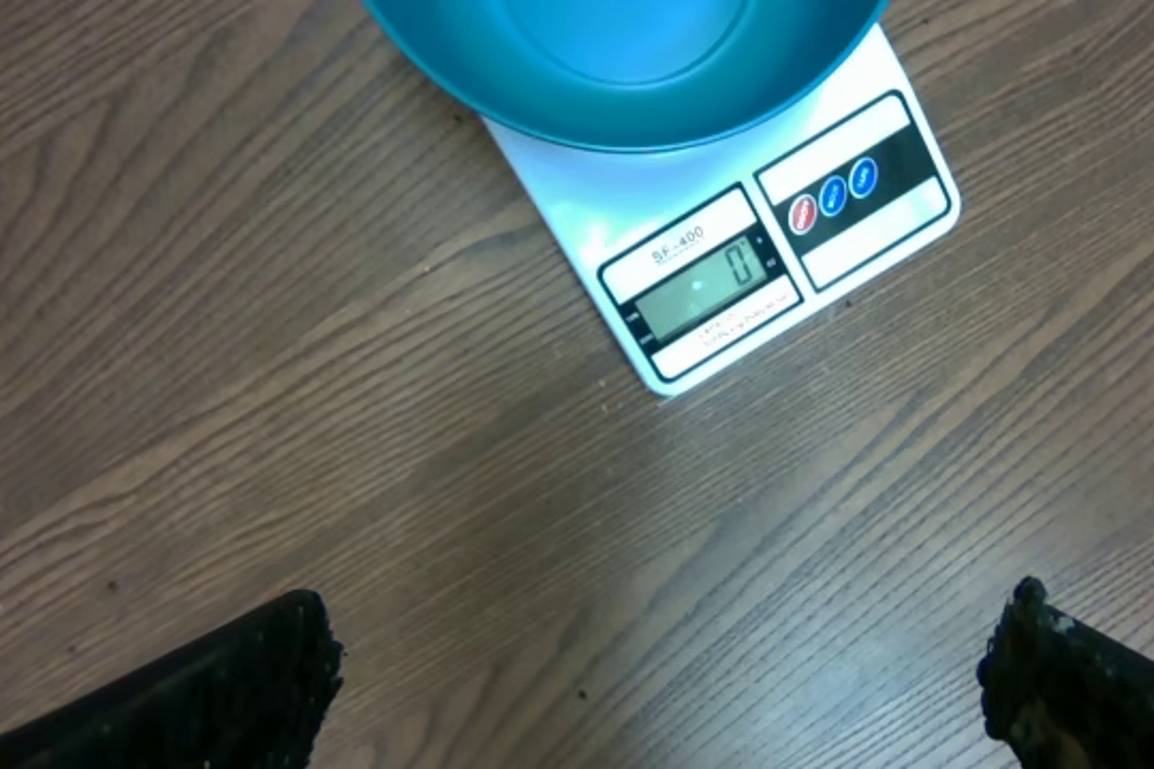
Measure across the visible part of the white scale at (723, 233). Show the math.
True size: about 15.1 cm
Edge pixels: (574, 265), (901, 67)
Size in pixels = sqrt((901 - 574)^2 + (265 - 67)^2) = 382 px
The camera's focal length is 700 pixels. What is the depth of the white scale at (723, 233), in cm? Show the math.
Depth = focal length * true size / size in pixels = 700 * 15.1 / 382 = 27.7 cm
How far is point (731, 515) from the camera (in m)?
0.310
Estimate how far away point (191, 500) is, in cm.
29.3
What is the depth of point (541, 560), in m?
0.307
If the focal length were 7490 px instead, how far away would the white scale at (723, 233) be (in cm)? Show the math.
Depth = focal length * true size / size in pixels = 7490 * 15.1 / 382 = 296.1 cm
